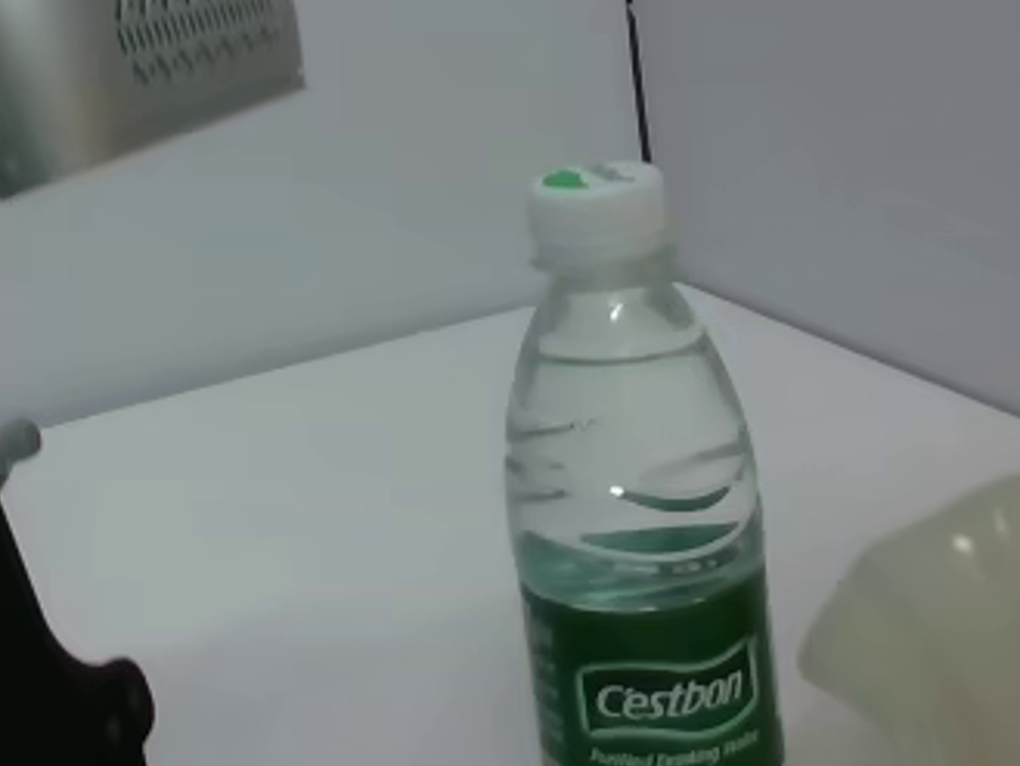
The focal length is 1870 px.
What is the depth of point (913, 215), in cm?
76.1
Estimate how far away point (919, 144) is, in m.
0.745
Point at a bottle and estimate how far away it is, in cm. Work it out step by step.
Location: (643, 572)
Endpoints: (517, 552), (764, 526)
Apparent span = √((764 − 517)² + (552 − 526)²) = 248 px
Real span ≈ 5.8 cm
Depth = focal length × real span ÷ apparent span = 1870 × 5.8 ÷ 248 = 43.7 cm
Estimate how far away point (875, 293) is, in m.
0.797
